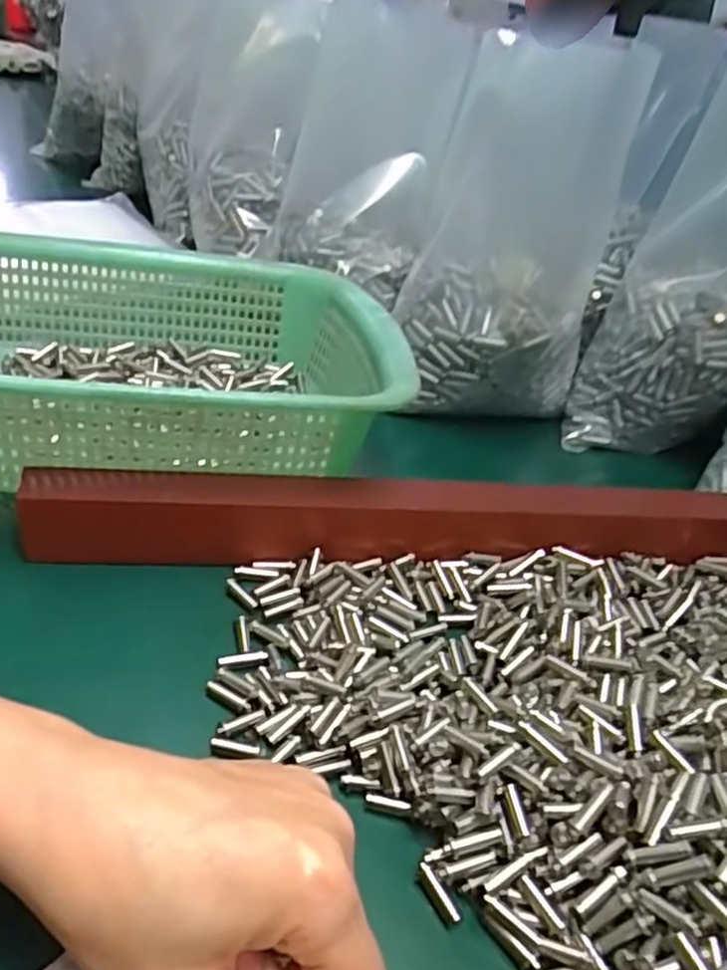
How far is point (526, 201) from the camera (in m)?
0.401
